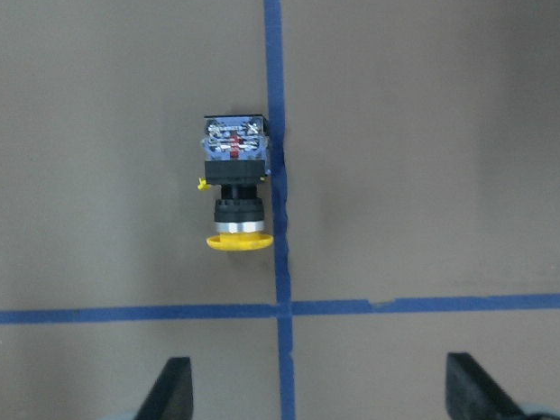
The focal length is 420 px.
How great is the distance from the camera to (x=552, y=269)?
254mm

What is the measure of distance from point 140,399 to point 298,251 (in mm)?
151

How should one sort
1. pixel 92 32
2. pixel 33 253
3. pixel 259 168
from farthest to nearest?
pixel 33 253, pixel 92 32, pixel 259 168

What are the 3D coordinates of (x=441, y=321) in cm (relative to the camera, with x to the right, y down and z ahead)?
(10.2, 7.1, 26.4)

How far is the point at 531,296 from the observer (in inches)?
10.15

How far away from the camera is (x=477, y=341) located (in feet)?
0.867

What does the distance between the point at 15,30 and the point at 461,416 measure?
0.305m

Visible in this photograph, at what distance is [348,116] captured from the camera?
24.9 cm

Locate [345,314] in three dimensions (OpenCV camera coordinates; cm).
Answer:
(4.2, 6.7, 26.7)

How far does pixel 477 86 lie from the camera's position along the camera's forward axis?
9.49 inches

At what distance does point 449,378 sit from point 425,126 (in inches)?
6.00

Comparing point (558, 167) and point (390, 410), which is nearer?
point (558, 167)

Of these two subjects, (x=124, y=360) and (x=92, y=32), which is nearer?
(x=92, y=32)

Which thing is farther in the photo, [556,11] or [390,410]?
[390,410]

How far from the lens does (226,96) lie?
25.2cm

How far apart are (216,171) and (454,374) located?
15.0cm

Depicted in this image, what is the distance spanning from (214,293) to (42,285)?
115 mm

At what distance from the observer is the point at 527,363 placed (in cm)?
26.4

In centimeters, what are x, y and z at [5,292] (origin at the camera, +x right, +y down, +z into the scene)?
(-18.3, 5.5, 28.0)

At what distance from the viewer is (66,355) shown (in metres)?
0.284

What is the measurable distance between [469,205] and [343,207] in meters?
0.076

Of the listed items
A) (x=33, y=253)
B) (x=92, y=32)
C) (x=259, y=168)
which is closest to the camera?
(x=259, y=168)

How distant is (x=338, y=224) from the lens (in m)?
0.259
